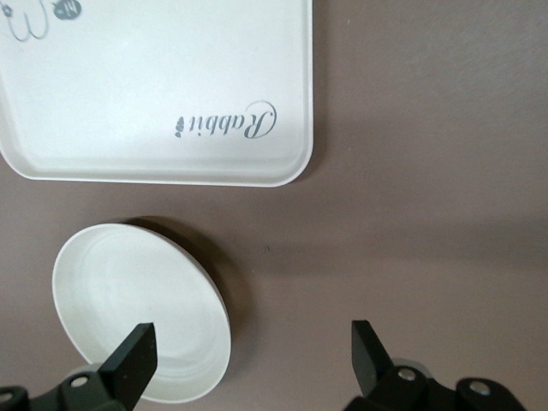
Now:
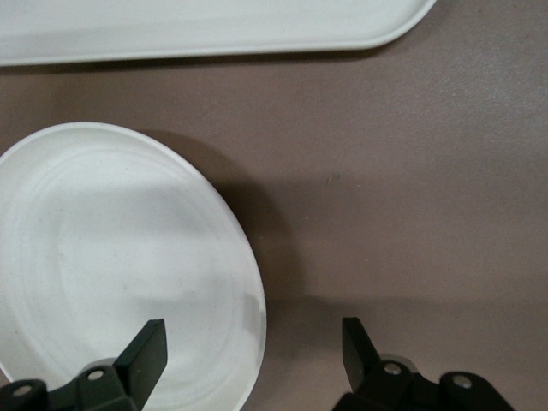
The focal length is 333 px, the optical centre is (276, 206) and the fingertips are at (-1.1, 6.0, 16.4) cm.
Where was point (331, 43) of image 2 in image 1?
[252, 184]
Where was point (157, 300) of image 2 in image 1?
[169, 314]
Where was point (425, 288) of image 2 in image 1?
[324, 311]
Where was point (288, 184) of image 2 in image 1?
[240, 251]
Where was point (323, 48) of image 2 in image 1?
[247, 186]
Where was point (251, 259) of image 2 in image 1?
[219, 295]
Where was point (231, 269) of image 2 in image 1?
[211, 300]
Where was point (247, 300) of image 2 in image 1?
[221, 317]
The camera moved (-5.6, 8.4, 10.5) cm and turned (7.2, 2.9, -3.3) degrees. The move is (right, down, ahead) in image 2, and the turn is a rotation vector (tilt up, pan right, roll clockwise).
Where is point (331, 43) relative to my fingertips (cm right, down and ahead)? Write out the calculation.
Match in image 1: (252, 184)
Lens distortion: small
Without the rotation = (252, 184) rotated by (-7.2, -2.9, 3.3) degrees = (235, 224)
Disparity in y = 224 − 43 = 181 px
Pixels from centre = 224 − 206 = 18 px
Depth = (focal length × move down − pixels from centre × move ahead) ÷ disparity = (333 × 8.4 − 18 × 10.5) ÷ 181 = (2797.2 − 189) ÷ 181 = 2608.2 ÷ 181 = 14.4 cm
Right of the camera ≈ 2.4 cm
Down from the camera ≈ -7.2 cm
From the fingertips = (right, down, depth) − fingertips = (2.4, -7.2, 14.4) − (-1.1, 6.0, 16.4) = (3.5, -13.2, -2.0) cm
Would the fingertips close on that exact spot? no
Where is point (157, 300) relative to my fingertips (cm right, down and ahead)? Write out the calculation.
Match in image 1: (169, 314)
Lens distortion: small
Without the rotation = (169, 314) rotated by (-7.2, -2.9, 3.3) degrees = (136, 358)
Disparity in y = 358 − 300 = 58 px
Pixels from centre = 358 − 206 = 152 px
Depth = (focal length × move down − pixels from centre × move ahead) ÷ disparity = (333 × 8.4 − 152 × 10.5) ÷ 58 = (2797.2 − 1596) ÷ 58 = 1201.2 ÷ 58 = 20.7 cm
Right of the camera = (x − centre x) × depth ÷ focal length = (157 − 276) × 20.7 ÷ 333 = -7.4 cm
Down from the camera = (y − centre y) × depth ÷ focal length = (300 − 206) × 20.7 ÷ 333 = 5.8 cm
From the fingertips = (right, down, depth) − fingertips = (-7.4, 5.8, 20.7) − (-1.1, 6.0, 16.4) = (-6.3, -0.2, 4.3) cm
Would the fingertips close on that exact spot? no
